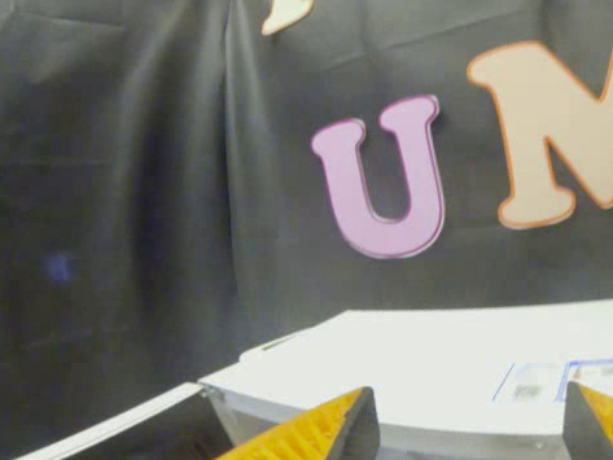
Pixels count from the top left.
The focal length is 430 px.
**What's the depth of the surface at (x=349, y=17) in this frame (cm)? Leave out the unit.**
79

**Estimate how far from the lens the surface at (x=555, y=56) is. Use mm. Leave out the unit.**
510

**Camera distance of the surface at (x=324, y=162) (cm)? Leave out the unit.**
85

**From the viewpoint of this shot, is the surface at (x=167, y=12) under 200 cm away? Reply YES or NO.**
YES

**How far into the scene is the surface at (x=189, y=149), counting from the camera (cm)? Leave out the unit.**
105

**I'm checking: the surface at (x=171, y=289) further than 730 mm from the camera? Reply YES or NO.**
YES

